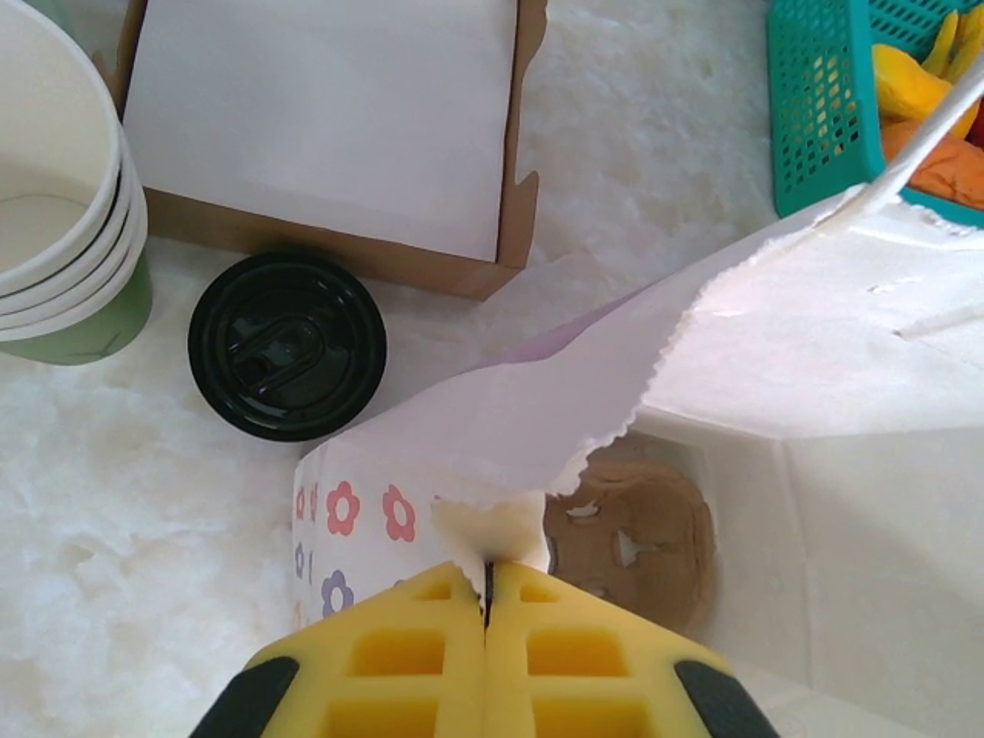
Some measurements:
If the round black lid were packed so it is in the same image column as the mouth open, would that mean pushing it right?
Yes.
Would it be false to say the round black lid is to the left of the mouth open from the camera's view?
No.
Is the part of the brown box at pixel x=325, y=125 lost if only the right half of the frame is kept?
Yes.
